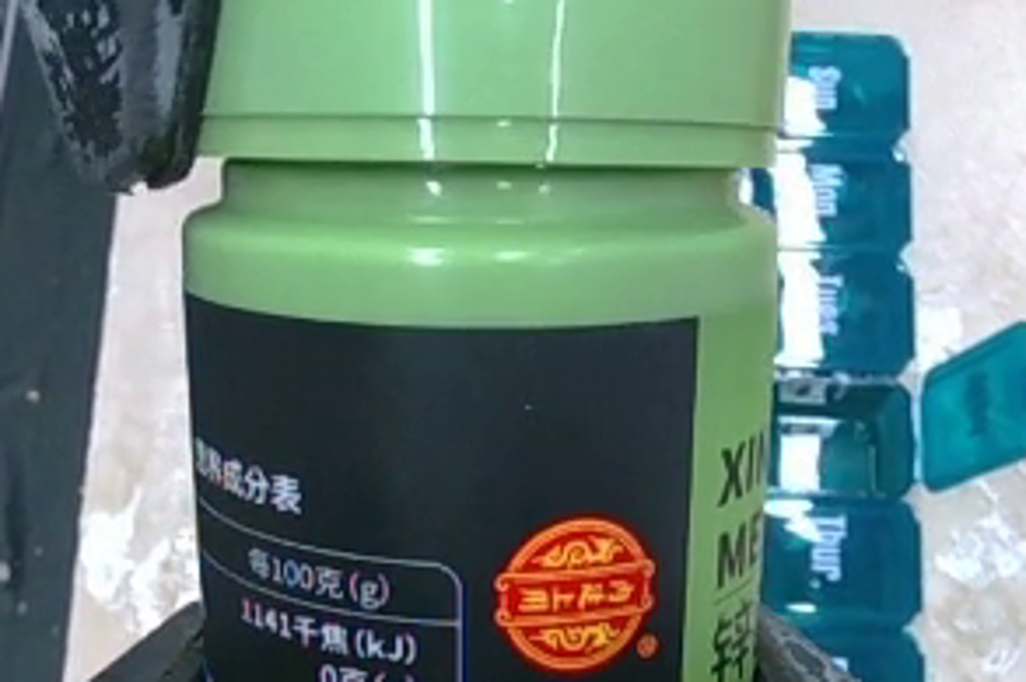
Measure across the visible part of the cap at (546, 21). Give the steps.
Real span ~ 4.2 cm
Opposite edges: (221, 16), (784, 26)
Span in the image = sqrt((784 - 221)**2 + (26 - 16)**2) = 563 px
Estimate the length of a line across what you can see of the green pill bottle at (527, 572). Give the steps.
Real span ~ 4.6 cm
Opposite edges: (199, 561), (759, 581)
Span in the image = sqrt((759 - 199)**2 + (581 - 561)**2) = 560 px
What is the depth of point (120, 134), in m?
0.101
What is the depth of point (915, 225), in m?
0.340
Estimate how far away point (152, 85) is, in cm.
9.7
